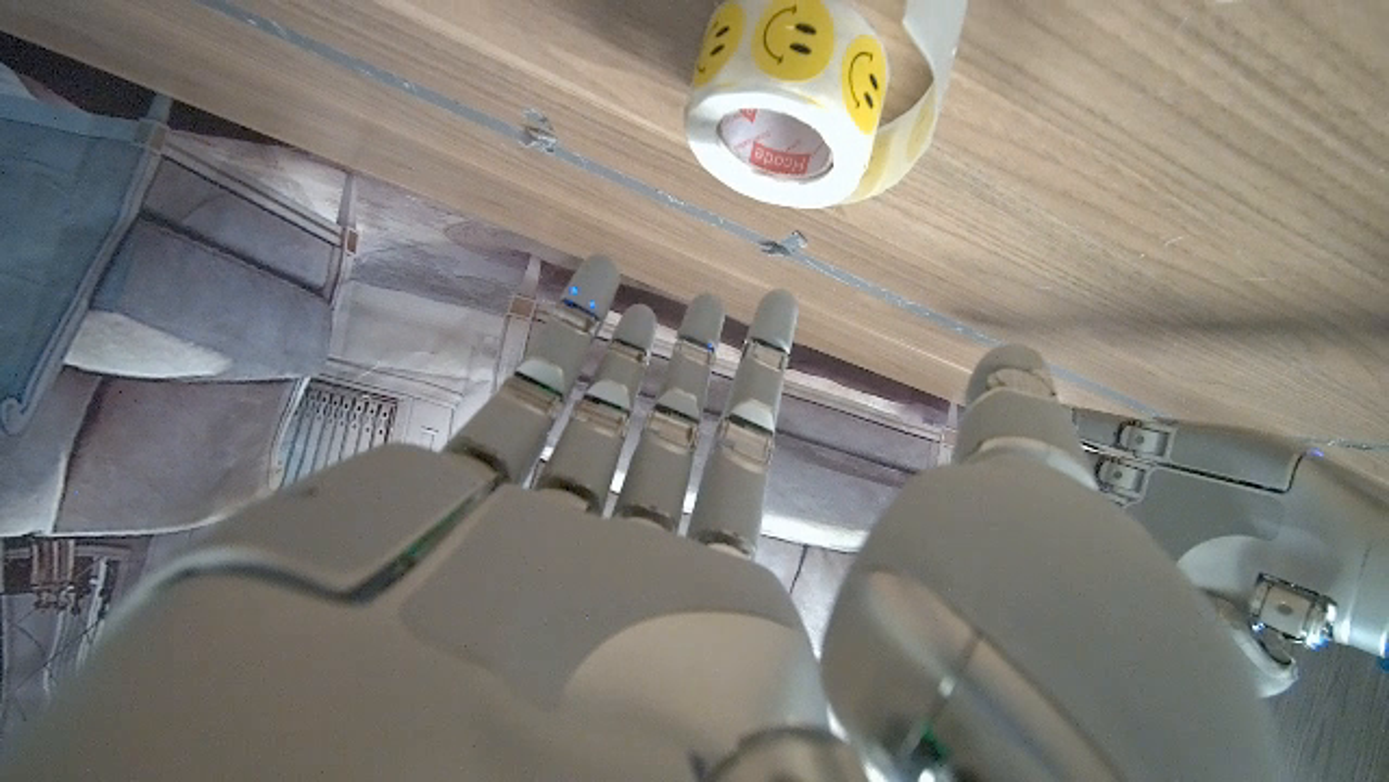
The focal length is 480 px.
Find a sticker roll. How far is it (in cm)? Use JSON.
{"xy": [814, 98], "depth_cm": 14.0}
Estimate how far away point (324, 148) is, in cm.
45.7
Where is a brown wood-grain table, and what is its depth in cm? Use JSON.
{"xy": [1129, 218], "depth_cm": 19.7}
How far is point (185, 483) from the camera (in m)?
0.51
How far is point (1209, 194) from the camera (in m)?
0.17
